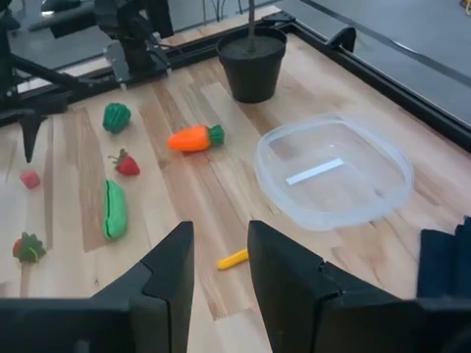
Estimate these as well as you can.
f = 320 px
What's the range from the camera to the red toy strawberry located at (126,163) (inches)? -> Approximately 19.8 in.
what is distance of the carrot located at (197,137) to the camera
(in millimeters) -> Approximately 504 mm.
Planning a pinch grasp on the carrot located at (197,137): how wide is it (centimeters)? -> Approximately 3.9 cm.
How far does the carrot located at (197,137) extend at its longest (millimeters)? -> Approximately 89 mm.
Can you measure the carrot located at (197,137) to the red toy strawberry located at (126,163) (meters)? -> Approximately 0.120 m.
